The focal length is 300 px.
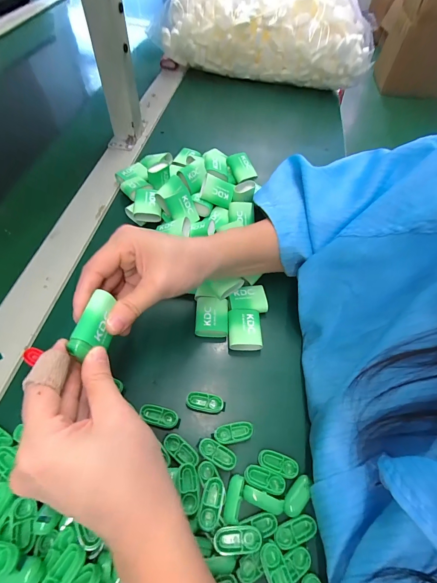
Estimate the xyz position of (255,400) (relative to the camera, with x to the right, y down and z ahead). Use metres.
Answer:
(0.037, 0.108, 0.285)

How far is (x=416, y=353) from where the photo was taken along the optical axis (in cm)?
19.5

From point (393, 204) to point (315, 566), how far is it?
0.289m

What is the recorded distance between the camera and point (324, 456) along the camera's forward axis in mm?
220

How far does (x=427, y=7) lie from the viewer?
1.931m

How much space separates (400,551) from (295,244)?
24.1 centimetres

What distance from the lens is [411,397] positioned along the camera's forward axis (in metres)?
0.199

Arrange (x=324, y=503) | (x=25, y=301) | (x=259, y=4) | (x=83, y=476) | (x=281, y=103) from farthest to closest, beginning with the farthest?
1. (x=281, y=103)
2. (x=259, y=4)
3. (x=25, y=301)
4. (x=324, y=503)
5. (x=83, y=476)

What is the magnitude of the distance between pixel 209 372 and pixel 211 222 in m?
0.184

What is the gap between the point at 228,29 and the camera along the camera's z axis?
1.890 feet

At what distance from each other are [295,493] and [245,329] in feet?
0.491

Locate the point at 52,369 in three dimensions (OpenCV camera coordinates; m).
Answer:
(-0.101, 0.049, 0.181)

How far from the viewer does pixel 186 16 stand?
1.887 feet

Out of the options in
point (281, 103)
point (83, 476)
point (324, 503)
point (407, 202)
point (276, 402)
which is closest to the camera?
point (83, 476)

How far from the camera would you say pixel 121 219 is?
1.337 ft

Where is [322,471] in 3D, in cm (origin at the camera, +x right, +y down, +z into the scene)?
(7.9, 13.9, 21.9)

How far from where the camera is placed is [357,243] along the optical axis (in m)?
0.258

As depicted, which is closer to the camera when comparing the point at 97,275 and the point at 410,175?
the point at 97,275

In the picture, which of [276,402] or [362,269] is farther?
[276,402]

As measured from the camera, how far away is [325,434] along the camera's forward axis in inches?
8.76

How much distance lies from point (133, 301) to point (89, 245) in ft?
0.632

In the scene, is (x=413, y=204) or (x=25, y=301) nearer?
(x=413, y=204)

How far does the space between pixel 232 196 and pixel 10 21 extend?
0.865 meters
